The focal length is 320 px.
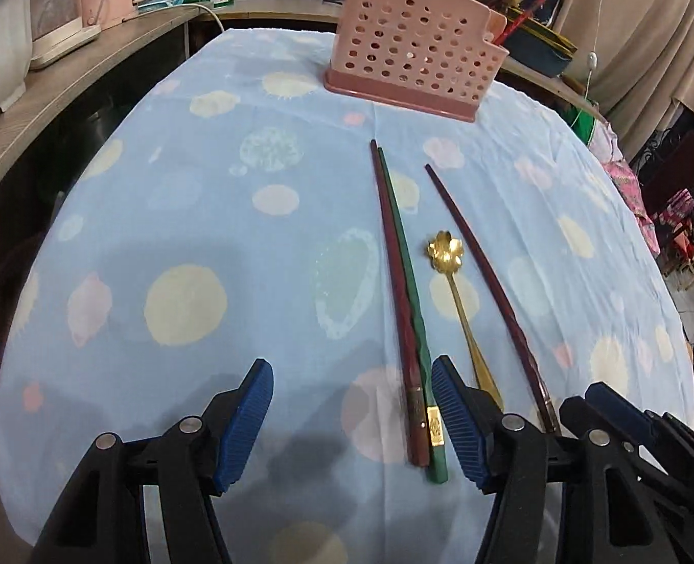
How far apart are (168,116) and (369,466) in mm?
308

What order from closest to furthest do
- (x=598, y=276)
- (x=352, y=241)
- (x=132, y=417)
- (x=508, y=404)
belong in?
(x=132, y=417)
(x=508, y=404)
(x=352, y=241)
(x=598, y=276)

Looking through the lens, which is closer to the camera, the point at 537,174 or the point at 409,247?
the point at 409,247

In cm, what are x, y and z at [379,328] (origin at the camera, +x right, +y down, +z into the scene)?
(1.7, 2.4, 16.4)

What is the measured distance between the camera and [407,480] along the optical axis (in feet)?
0.411

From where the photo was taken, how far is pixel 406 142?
25.8cm

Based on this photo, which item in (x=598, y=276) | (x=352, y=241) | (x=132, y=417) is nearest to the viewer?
(x=132, y=417)

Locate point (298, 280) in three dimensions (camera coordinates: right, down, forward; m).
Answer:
(-0.026, -0.001, 0.169)

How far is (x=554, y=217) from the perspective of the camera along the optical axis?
25.2cm

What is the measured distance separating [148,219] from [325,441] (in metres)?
0.166

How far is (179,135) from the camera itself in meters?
0.212

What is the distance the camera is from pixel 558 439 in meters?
0.068

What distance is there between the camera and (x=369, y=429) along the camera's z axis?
0.446 feet

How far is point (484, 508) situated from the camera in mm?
120

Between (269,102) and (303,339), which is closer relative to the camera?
(303,339)

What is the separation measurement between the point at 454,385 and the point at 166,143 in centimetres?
25.7

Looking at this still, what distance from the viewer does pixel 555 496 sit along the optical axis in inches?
4.87

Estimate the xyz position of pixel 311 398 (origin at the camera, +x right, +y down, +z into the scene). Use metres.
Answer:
(-0.016, 0.054, 0.139)

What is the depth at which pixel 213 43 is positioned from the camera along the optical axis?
0.337m

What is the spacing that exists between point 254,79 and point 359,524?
376 millimetres

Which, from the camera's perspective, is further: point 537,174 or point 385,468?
point 537,174

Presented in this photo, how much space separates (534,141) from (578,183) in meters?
0.084

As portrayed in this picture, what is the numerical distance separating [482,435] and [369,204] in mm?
167
